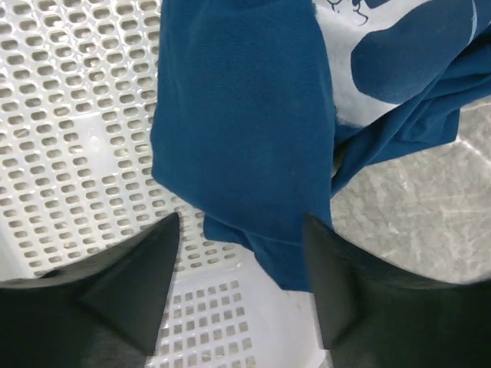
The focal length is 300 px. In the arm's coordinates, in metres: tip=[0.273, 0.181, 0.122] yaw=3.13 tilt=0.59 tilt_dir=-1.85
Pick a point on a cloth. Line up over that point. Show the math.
Cloth: pixel (275, 86)
Spot straight below the gripper: (236, 204)
Offset right in the picture ~ 0.017 m
Offset up in the picture ~ 0.063 m
Picture right, in the arm's axes = (cos(yaw), sin(yaw)) = (cos(3.13), sin(3.13)) = (-1.000, 0.012)
Picture up, in the arm's axes = (-sin(yaw), cos(yaw)) = (-0.012, -1.000)
Move = offset right * picture right + offset up * picture up = 0.017 * (-1.000, 0.012) + 0.063 * (-0.012, -1.000) = (-0.018, -0.063) m
Target = tip + move = (0.273, 0.181) + (-0.018, -0.063) = (0.255, 0.118) m
Distance to move = sqrt((-0.018)**2 + (-0.063)**2) = 0.066 m
Lined up before moving (within 0.02 m)? 0.066 >= 0.02, so no
